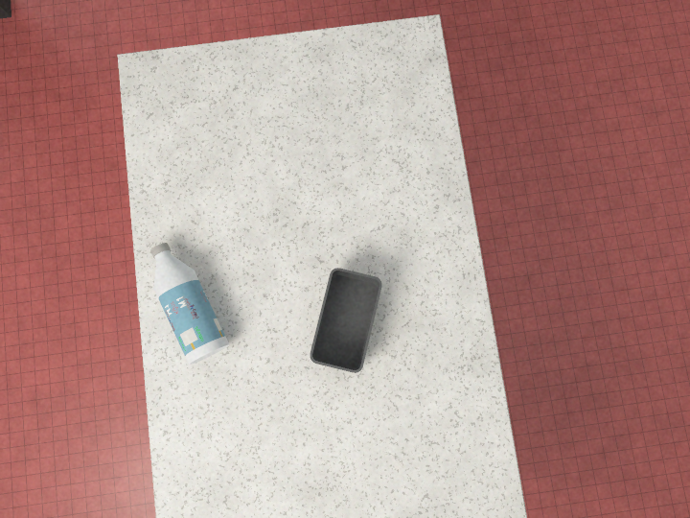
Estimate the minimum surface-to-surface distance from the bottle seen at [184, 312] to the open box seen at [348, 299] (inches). About 5 inches.
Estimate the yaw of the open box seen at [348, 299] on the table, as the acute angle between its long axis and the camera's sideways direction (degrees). About 76°.
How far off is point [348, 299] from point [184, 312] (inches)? About 11 inches.
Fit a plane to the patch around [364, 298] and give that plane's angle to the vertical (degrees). About 90°.
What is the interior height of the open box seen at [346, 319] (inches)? About 3 inches.
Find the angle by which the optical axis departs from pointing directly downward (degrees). About 8°.
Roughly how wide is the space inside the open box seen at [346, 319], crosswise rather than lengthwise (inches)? About 3 inches.
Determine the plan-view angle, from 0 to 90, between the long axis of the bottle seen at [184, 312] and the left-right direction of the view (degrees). About 63°.
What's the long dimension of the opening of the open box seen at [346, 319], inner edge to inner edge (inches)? About 6 inches.
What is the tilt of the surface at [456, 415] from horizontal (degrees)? About 0°.
